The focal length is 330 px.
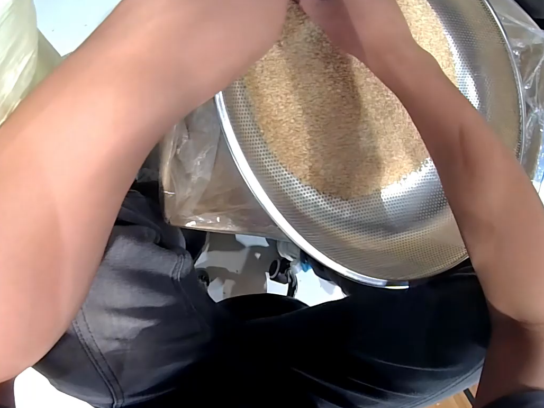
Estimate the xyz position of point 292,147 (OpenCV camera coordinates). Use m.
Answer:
(0.021, -0.056, 0.320)

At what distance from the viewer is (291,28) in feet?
0.972

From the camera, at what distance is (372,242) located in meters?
0.339

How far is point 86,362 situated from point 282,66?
31.0 cm

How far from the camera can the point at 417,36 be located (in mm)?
325

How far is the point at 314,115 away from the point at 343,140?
0.041 metres

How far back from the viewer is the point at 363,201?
0.356 m

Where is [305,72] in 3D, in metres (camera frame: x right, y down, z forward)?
(0.038, -0.130, 0.304)

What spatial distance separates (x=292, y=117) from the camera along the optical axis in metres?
0.312

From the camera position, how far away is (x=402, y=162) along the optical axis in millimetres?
362

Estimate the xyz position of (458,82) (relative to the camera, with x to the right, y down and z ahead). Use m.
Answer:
(0.258, -0.165, 0.361)

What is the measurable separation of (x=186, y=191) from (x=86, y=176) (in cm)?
20.0

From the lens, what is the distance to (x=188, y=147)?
29.4cm

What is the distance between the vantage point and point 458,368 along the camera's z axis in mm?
248

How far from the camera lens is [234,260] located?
70.8 centimetres
